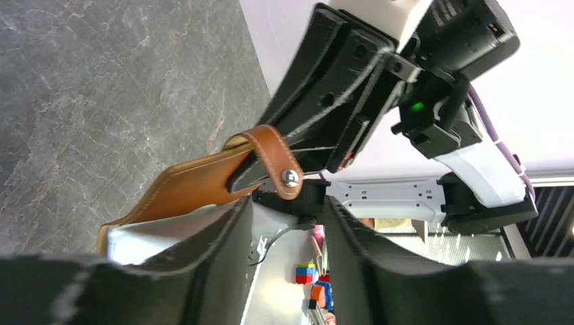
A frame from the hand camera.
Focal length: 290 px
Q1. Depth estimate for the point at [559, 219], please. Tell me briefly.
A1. From the viewpoint of this photo, the point at [559, 219] is 277.4 centimeters away.

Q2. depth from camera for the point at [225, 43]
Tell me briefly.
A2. Relative to the camera, the point at [225, 43] sits at a depth of 51.8 centimeters.

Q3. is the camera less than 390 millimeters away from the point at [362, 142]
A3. yep

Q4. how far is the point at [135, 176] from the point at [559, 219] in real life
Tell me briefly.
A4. Measured point to point, the point at [559, 219] and the point at [135, 176] are 370.6 centimeters apart.

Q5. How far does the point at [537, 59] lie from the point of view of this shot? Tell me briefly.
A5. Looking through the camera, the point at [537, 59] is about 58.2 centimeters away.

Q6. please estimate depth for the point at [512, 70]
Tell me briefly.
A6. The point at [512, 70] has a depth from the camera of 60.4 centimeters.

